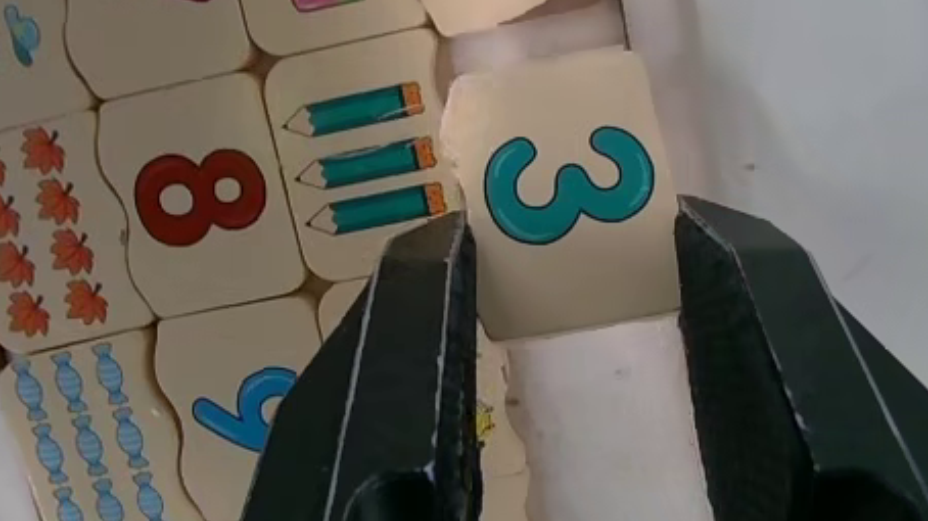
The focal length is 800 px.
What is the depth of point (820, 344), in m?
0.068
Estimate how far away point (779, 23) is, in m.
0.116
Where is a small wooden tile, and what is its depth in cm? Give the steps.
Position in the image: (187, 154)
Endpoints: (171, 89), (223, 306)
Apparent size = sqrt((223 - 171)**2 + (306 - 89)**2) = 223 px
Physical size ~ 3.5 cm
Depth = focal length * physical size / apparent size = 800 * 3.5 / 223 = 12.6 cm
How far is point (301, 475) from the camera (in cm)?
6.1
